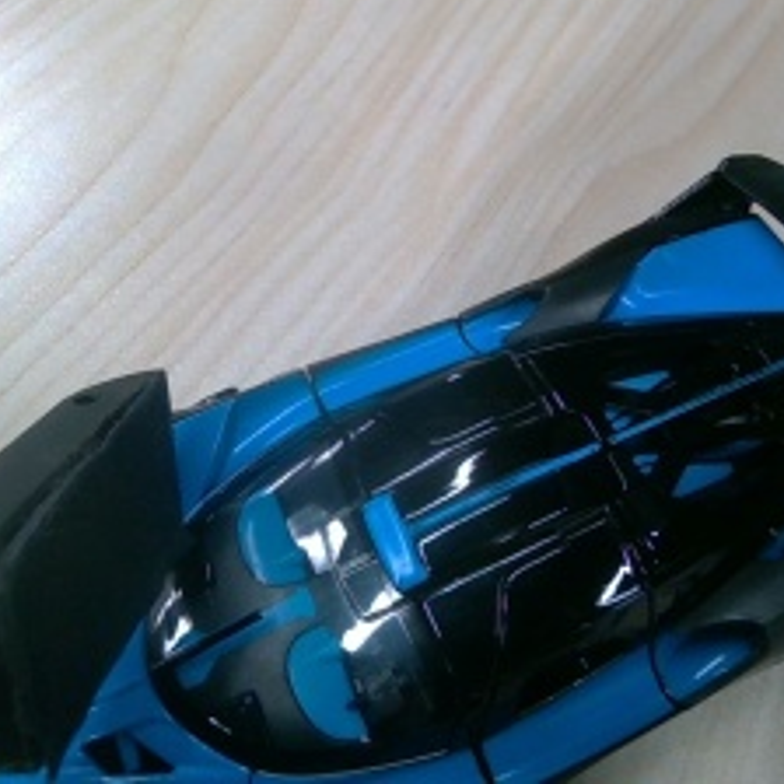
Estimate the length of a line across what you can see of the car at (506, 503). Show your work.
Real size ≈ 6.1 cm
Opposite edges: (426, 329), (616, 742)
Size in the image = √((616 − 426)² + (742 − 329)²) = 455 px
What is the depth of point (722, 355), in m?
0.108
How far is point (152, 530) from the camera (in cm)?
8.4
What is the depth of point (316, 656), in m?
0.091
